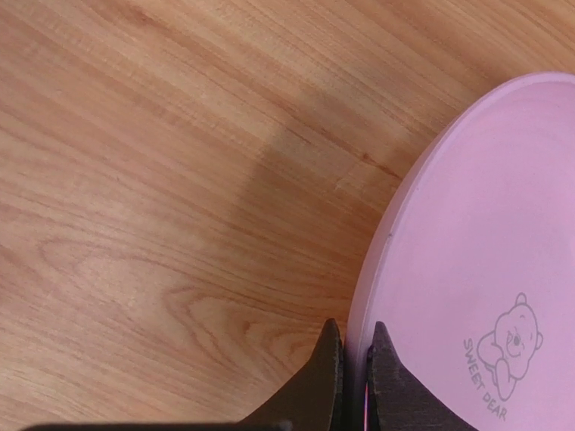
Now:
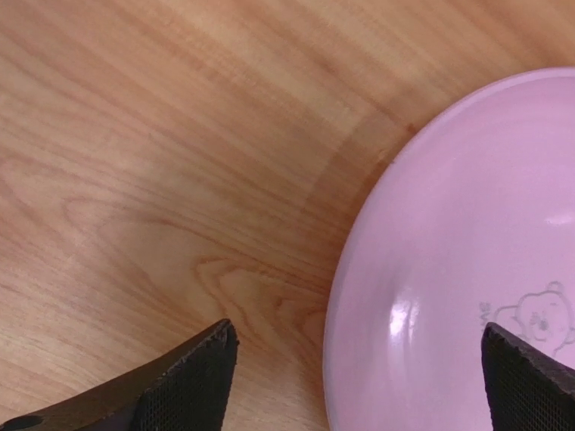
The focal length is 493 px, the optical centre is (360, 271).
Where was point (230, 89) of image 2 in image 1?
[191, 132]
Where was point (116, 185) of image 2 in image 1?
[88, 226]
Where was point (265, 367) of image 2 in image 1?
[235, 387]
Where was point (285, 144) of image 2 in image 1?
[246, 179]
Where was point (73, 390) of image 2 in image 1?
[56, 416]
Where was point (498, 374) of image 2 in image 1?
on the gripper
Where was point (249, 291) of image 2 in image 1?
[217, 317]
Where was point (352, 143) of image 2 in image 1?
[309, 174]
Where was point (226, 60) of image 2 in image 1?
[186, 105]
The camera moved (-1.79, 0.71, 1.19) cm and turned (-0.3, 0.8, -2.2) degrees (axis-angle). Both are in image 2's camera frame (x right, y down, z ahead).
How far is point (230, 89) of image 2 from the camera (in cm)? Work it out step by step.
In image 1: (191, 132)
Lens distortion: small
Corrected for the turn = (191, 132) rotated by (0.3, -0.8, 2.2) degrees = (189, 122)
Parallax in x = 189 - 230 = -41 px
Pixels from centre = 189 - 360 = -171 px
Depth = (focal length * move right - pixels from centre * move ahead) / parallax = (493 * (-1.79) - (-171) * 1.19) / (-41) = (-882.47 - (-203.49)) / (-41) = -678.98 / (-41) = 16.6 cm
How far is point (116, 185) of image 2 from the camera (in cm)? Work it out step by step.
In image 1: (88, 226)
Lens distortion: small
Corrected for the turn = (88, 226) rotated by (0.3, -0.8, 2.2) degrees = (81, 212)
Parallax in x = 81 - 116 = -35 px
Pixels from centre = 81 - 360 = -279 px
Depth = (focal length * move right - pixels from centre * move ahead) / parallax = (493 * (-1.79) - (-279) * 1.19) / (-35) = (-882.47 - (-332.01)) / (-35) = -550.46 / (-35) = 15.7 cm
